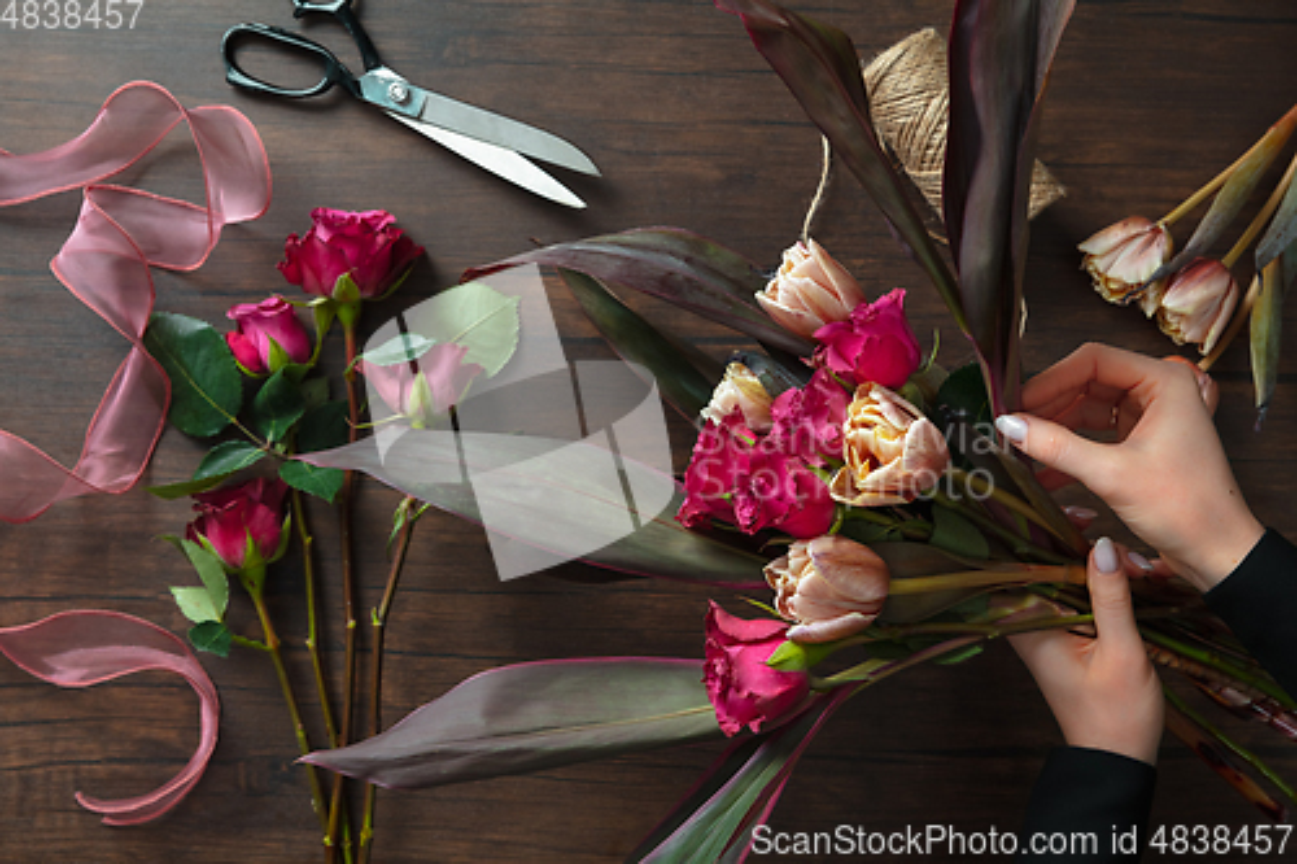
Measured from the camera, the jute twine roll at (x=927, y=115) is 46 cm away.
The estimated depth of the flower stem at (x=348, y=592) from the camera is 49 cm.
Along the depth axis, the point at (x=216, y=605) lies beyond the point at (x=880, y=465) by 18 cm.
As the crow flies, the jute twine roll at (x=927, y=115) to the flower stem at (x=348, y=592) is 36 cm.
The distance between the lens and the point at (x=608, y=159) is 51 cm.
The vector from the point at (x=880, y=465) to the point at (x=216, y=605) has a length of 34 cm.
